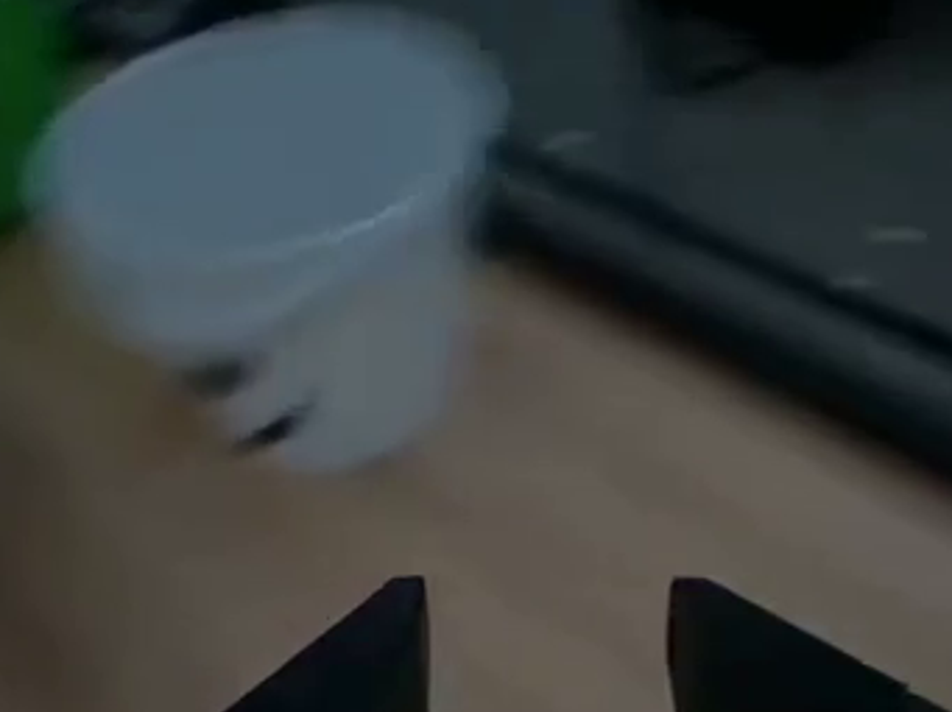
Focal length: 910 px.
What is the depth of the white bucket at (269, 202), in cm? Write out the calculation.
Physical size ≈ 16.0 cm
Edge pixels: (218, 420), (291, 10)
Size in the image = √((291 - 218)² + (420 - 10)²) = 416 px
Depth = focal length · physical size / size in the image = 910 · 16.0 / 416 = 35.0 cm
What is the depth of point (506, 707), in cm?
28.6
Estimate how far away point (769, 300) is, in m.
0.377
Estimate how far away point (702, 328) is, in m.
0.373
